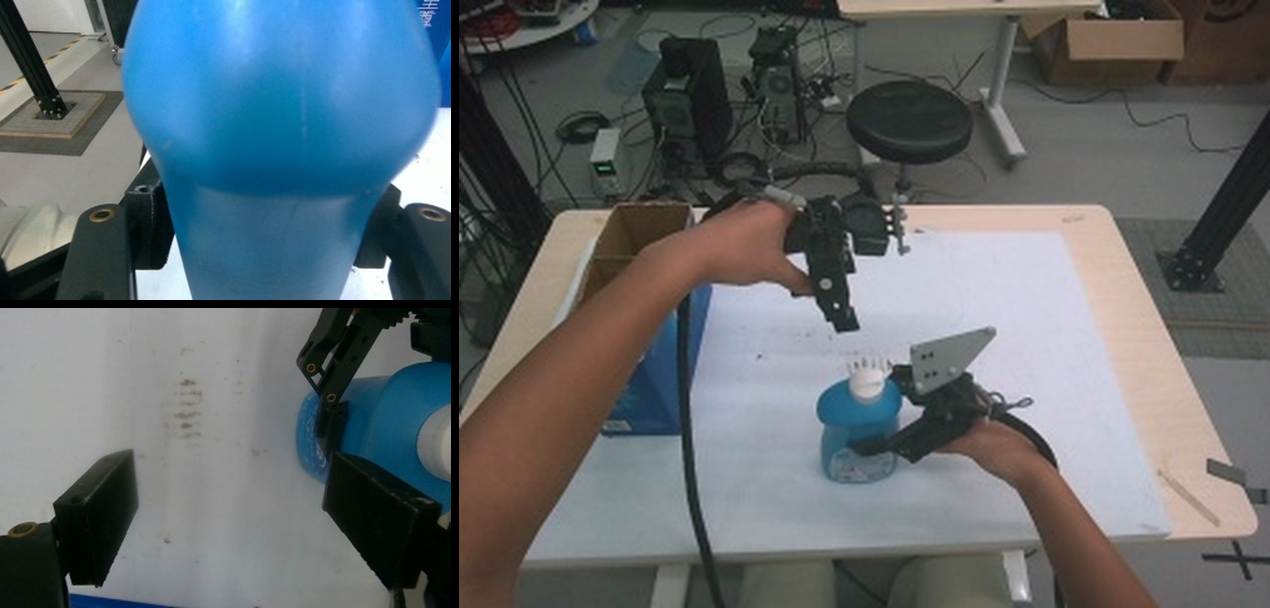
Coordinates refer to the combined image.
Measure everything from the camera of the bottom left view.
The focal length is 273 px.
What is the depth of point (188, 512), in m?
0.308
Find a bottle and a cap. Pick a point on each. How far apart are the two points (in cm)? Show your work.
Bottle: at (401, 433), depth ≈ 11.8 cm
Cap: at (448, 444), depth ≈ 9.9 cm
Offset across the image ≈ 0.7 cm
Depth offset = 11.8 − 9.9 = 1.9 cm
Straight-line distance = √(offset across the image² + depth offset²) = √(0.7² + 1.9²) = 2.0 cm
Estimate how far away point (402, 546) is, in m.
0.066
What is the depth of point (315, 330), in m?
0.153
